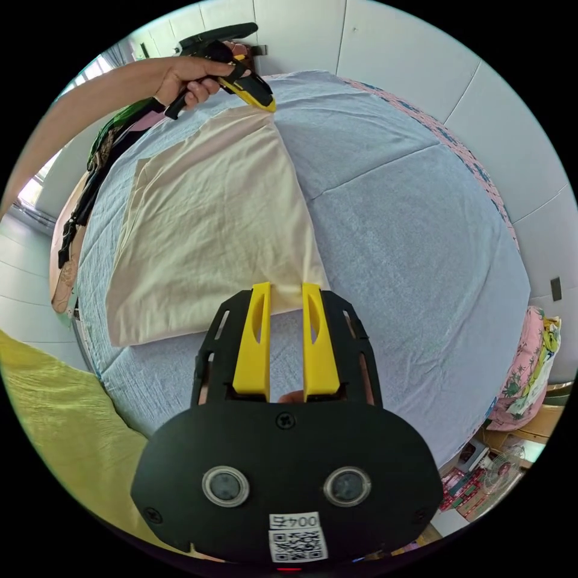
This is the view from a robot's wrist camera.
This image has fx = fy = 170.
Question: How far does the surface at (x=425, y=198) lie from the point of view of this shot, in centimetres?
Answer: 20.0 centimetres

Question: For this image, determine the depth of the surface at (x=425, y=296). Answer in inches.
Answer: 7.0 inches

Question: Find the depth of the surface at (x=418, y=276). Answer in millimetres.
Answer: 181 millimetres

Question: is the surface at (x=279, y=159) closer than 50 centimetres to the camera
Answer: yes

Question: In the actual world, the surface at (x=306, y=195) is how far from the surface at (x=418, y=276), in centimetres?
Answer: 18.0 centimetres

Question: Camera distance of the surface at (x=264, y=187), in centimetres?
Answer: 18.8 centimetres

